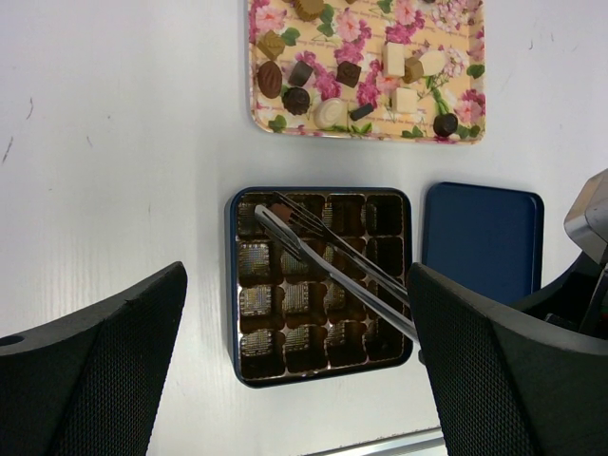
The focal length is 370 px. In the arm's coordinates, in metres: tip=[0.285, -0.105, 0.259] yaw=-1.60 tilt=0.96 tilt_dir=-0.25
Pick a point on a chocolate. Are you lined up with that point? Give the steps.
Chocolate: at (328, 114)
Spot straight below the gripper: (234, 259)
Error right in the picture ≈ 0.102 m
Error up in the picture ≈ 0.153 m
Picture right, in the arm's axes = (cos(yaw), sin(yaw)) = (cos(-1.60), sin(-1.60)) = (-0.029, -1.000)
Picture up, in the arm's axes = (-sin(yaw), cos(yaw)) = (1.000, -0.029)
Move = error right × picture right + error up × picture up = 0.102 × (-0.029, -1.000) + 0.153 × (1.000, -0.029) = (0.150, -0.106) m
Goal = tip + move = (0.285, -0.105) + (0.150, -0.106) = (0.435, -0.211) m
Distance to move = √(0.150² + (-0.106)²) = 0.184 m
Lined up (within 0.02 m)? 0.184 ≥ 0.02, so no
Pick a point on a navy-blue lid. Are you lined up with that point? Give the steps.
Navy-blue lid: at (480, 238)
Spot straight below the gripper: (234, 259)
Error right in the picture ≈ 0.320 m
Error up in the picture ≈ 0.021 m
Picture right, in the arm's axes = (cos(yaw), sin(yaw)) = (cos(-1.60), sin(-1.60)) = (-0.029, -1.000)
Picture up, in the arm's axes = (-sin(yaw), cos(yaw)) = (1.000, -0.029)
Move = error right × picture right + error up × picture up = 0.320 × (-0.029, -1.000) + 0.021 × (1.000, -0.029) = (0.012, -0.321) m
Goal = tip + move = (0.285, -0.105) + (0.012, -0.321) = (0.297, -0.426) m
Distance to move = √(0.012² + (-0.321)²) = 0.321 m
Lined up (within 0.02 m)? 0.321 ≥ 0.02, so no
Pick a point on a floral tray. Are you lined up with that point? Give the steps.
Floral tray: at (368, 133)
Spot straight below the gripper: (234, 259)
Error right in the picture ≈ 0.155 m
Error up in the picture ≈ 0.141 m
Picture right, in the arm's axes = (cos(yaw), sin(yaw)) = (cos(-1.60), sin(-1.60)) = (-0.029, -1.000)
Picture up, in the arm's axes = (-sin(yaw), cos(yaw)) = (1.000, -0.029)
Move = error right × picture right + error up × picture up = 0.155 × (-0.029, -1.000) + 0.141 × (1.000, -0.029) = (0.137, -0.159) m
Goal = tip + move = (0.285, -0.105) + (0.137, -0.159) = (0.422, -0.264) m
Distance to move = √(0.137² + (-0.159)²) = 0.210 m
Lined up (within 0.02 m)? 0.210 ≥ 0.02, so no
